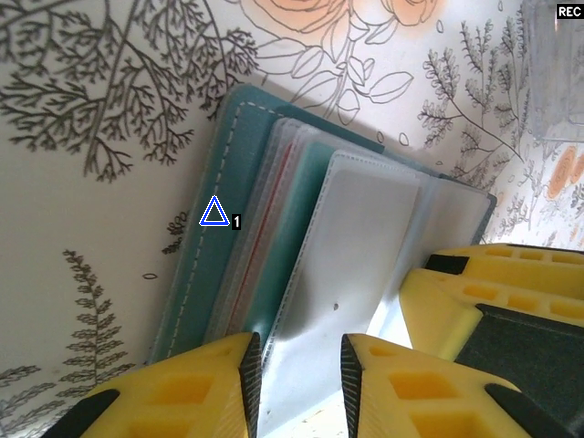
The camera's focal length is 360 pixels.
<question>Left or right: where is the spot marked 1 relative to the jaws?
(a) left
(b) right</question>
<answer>a</answer>
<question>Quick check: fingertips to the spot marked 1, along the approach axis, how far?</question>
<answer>0.3 inches.</answer>
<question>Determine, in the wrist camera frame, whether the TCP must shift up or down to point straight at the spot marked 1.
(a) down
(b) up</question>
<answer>b</answer>
